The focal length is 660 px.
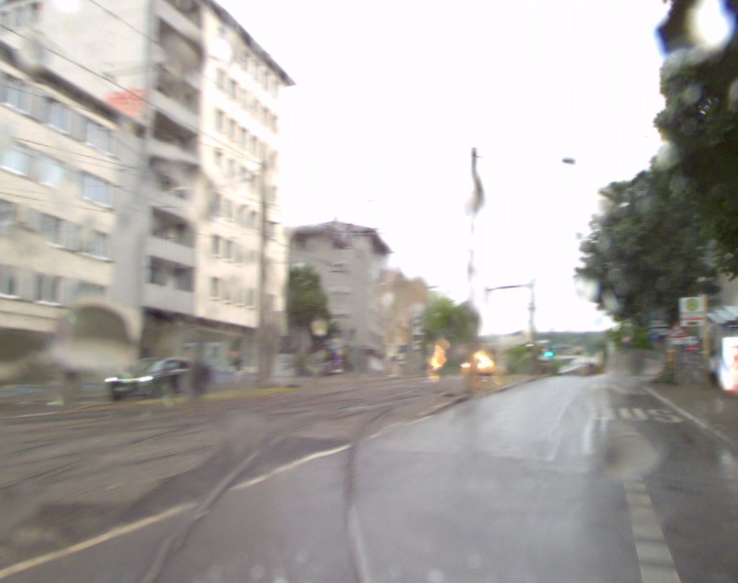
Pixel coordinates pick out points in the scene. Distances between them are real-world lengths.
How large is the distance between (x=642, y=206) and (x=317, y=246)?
4935 centimetres

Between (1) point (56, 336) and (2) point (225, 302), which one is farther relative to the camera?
(2) point (225, 302)

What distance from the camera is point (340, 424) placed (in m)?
13.9

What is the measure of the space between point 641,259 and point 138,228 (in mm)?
26512

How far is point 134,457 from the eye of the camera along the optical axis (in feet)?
30.7

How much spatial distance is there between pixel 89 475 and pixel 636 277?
30.5 m

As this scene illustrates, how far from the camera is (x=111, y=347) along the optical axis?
36555mm

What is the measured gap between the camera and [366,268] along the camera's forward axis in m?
79.2

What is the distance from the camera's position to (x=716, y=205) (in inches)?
486

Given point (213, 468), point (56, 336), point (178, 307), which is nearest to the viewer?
point (213, 468)

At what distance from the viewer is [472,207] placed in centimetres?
2746

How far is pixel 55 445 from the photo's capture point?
35.9ft

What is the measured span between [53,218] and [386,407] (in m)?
21.2

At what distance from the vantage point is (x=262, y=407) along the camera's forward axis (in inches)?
756

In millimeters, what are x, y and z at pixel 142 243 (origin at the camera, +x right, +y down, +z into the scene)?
(-12524, -2514, 36950)

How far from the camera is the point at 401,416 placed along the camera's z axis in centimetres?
1597

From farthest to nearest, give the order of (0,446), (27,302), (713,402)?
(27,302) → (713,402) → (0,446)

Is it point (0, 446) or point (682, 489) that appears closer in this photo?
point (682, 489)

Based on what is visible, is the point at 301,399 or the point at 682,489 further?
the point at 301,399

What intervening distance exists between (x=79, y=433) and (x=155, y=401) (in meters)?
8.68

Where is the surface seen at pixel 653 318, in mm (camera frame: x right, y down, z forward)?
(17050, 1713, 40067)

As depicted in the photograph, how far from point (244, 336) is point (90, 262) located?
15.8m

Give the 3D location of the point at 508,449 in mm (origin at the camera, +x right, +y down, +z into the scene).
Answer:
(2242, 2543, 10568)
